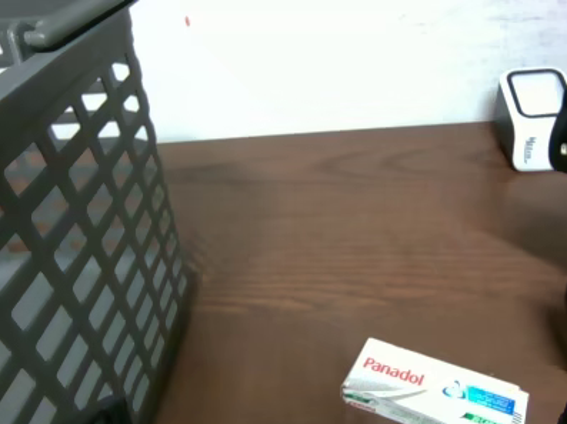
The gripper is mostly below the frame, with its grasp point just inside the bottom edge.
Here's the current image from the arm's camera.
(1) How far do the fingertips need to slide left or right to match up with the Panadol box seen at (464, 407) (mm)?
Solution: Close to 86 mm right.
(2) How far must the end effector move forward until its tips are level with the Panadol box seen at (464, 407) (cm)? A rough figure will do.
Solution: 18 cm ahead.
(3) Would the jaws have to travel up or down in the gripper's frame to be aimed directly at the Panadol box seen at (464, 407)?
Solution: Shift down.
